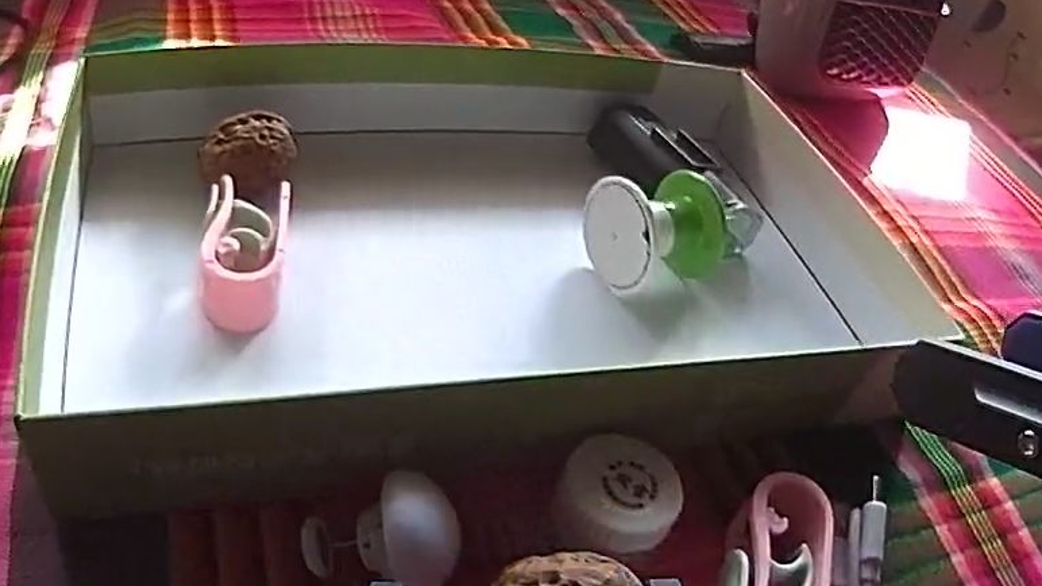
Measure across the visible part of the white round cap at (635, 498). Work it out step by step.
True size ≈ 2.8 cm
Opposite edges: (557, 483), (682, 508)
Size in pixels = √((682 - 557)² + (508 - 483)²) = 127 px
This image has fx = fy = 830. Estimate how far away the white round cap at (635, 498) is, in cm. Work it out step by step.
Distance from the camera = focal length × true size / size in pixels = 830 × 2.8 / 127 = 18.3 cm
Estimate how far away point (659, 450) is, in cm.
20.4
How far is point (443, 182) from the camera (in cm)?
26.2
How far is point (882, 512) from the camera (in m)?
0.19
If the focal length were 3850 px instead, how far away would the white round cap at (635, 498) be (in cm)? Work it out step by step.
Distance from the camera = focal length × true size / size in pixels = 3850 × 2.8 / 127 = 84.9 cm
